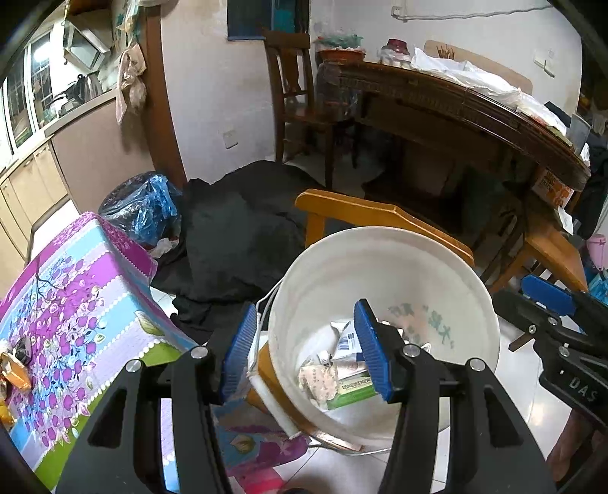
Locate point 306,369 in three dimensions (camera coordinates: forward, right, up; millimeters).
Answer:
(334, 0, -187)

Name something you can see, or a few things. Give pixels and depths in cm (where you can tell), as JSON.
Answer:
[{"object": "white bucket", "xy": [448, 266], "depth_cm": 26.3}, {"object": "blue trash bag", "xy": [148, 209], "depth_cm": 76.4}, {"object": "speckled clear packet", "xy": [317, 380]}, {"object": "purple flowered cloth", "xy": [76, 289]}]

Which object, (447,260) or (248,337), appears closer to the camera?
(248,337)

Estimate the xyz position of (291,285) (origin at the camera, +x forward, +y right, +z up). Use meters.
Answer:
(0.238, -0.015, -0.035)

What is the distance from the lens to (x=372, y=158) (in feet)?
4.67

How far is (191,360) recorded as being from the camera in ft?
0.22

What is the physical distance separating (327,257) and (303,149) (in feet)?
5.13

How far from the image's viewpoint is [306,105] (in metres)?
1.39

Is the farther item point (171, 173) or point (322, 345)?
point (171, 173)

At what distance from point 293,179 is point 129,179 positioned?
0.89 meters

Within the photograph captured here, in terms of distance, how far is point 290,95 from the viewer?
48.18 inches

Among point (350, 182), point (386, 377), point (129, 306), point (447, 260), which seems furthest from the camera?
point (350, 182)

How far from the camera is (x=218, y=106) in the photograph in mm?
952

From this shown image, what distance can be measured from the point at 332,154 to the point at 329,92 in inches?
21.00

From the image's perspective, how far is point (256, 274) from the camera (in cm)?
75.8

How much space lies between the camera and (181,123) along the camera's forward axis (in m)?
0.84

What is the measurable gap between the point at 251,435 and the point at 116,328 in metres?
0.20

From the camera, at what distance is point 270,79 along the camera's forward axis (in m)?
1.10
